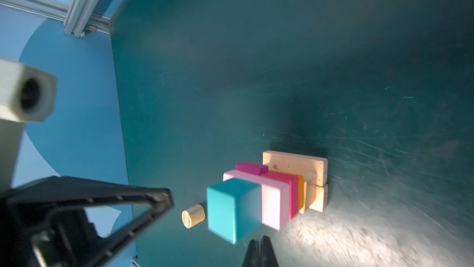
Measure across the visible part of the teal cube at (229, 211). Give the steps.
Actual size ~ 3.9 cm
Edges: (207, 211), (261, 211)
Size in pixels = 261 - 207 = 54 px
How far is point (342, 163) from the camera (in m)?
0.188
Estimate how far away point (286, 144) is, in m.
0.225
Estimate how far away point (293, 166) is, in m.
0.205
